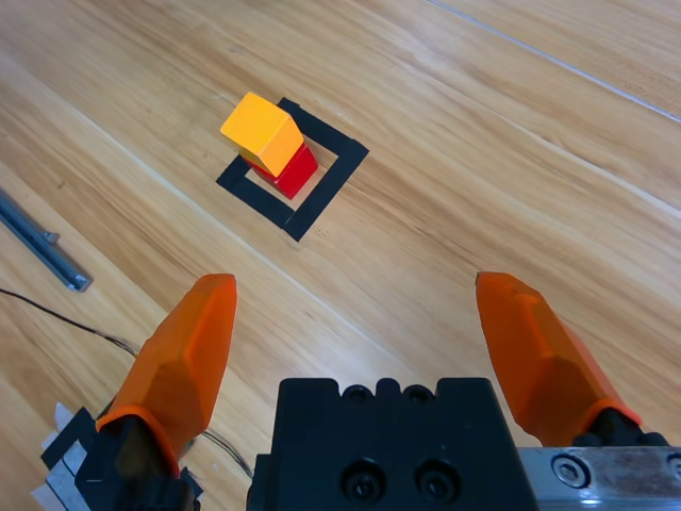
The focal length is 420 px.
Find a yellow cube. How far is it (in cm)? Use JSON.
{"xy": [263, 132], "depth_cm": 29.7}
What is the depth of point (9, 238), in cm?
41.2
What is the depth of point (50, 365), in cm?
37.6
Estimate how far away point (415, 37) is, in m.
0.382
